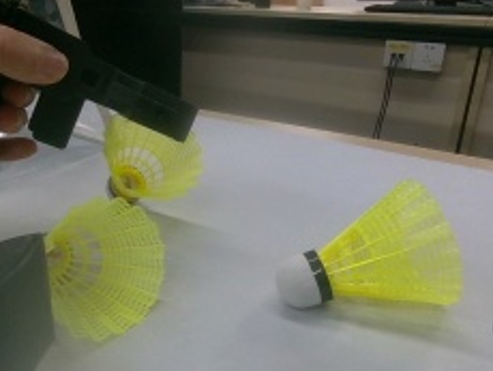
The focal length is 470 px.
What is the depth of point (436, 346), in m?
0.211
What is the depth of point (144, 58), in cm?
136.1
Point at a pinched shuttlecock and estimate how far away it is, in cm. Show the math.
Location: (146, 159)
Endpoints: (104, 150), (199, 174)
Apparent span = √((199 - 104)² + (174 - 150)²) = 98 px
True span ≈ 6.6 cm
Distance from the camera = focal length · true span / apparent span = 470 · 6.6 / 98 = 31.7 cm
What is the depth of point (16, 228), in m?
0.312
